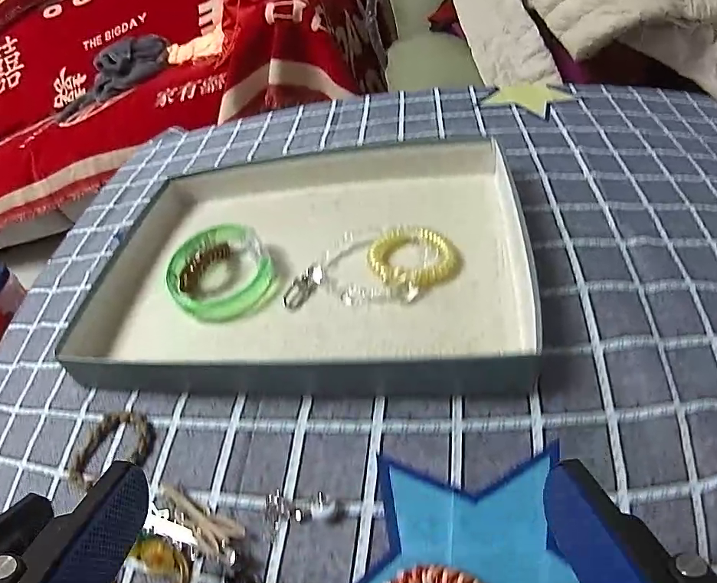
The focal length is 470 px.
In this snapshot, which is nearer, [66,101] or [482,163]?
[482,163]

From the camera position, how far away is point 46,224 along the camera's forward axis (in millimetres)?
1360

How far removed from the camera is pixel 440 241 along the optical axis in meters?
0.301

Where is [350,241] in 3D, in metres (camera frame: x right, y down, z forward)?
(-0.006, -0.035, 0.330)

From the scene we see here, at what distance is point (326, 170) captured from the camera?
1.251ft

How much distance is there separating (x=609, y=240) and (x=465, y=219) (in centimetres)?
10.4

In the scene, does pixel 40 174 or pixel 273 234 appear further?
pixel 40 174

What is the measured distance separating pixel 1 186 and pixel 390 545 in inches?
65.70

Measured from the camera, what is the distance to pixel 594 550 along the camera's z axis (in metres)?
0.075

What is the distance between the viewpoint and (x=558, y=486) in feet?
0.318

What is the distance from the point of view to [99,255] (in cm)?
39.9

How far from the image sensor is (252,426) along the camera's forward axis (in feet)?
0.784

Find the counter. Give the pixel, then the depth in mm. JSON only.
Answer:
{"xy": [702, 284], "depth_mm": 246}

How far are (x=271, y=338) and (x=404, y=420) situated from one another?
0.098 m

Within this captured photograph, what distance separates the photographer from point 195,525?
0.639 feet

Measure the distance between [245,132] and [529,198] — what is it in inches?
13.36

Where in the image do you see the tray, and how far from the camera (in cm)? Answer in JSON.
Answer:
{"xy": [304, 376], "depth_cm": 22.9}

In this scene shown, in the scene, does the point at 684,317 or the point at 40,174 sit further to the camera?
the point at 40,174

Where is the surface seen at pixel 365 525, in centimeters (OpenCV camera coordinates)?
(0.4, 10.3, 19.1)
